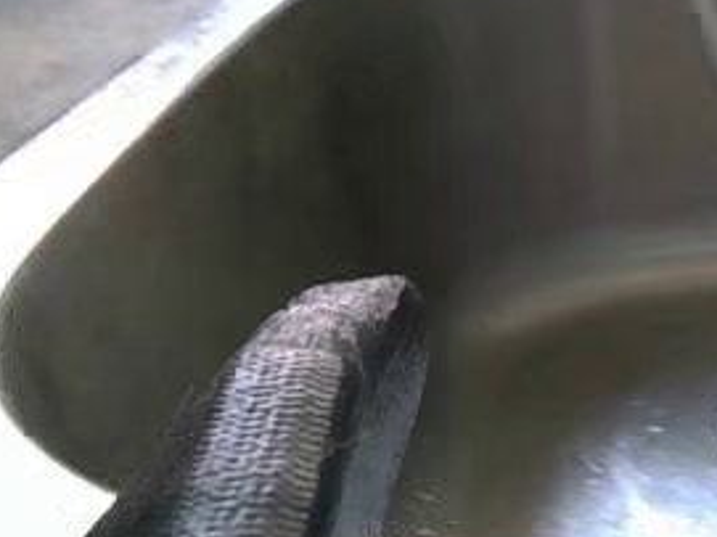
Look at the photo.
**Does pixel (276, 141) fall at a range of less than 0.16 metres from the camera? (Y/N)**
N

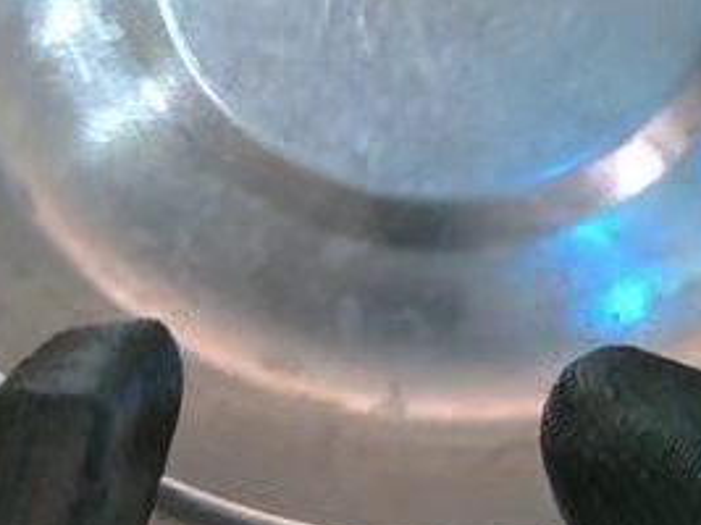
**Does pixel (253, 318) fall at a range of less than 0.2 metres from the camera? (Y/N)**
Y

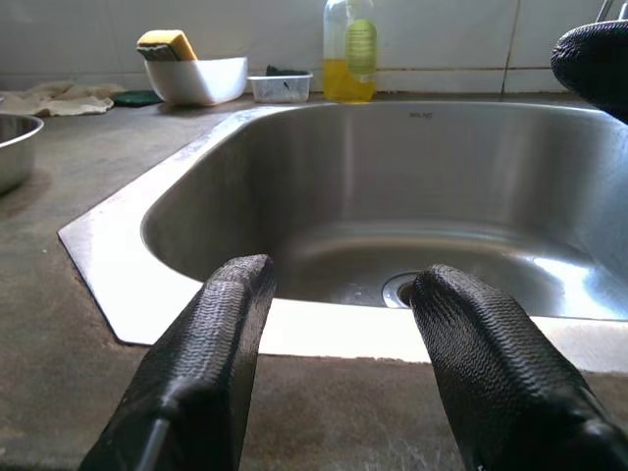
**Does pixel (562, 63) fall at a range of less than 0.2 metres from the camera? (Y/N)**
Y

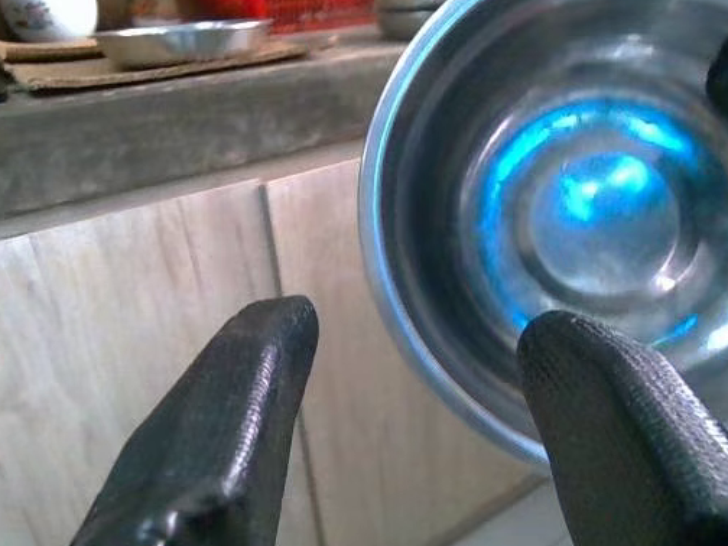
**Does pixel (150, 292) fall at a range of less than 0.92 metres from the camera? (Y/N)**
Y

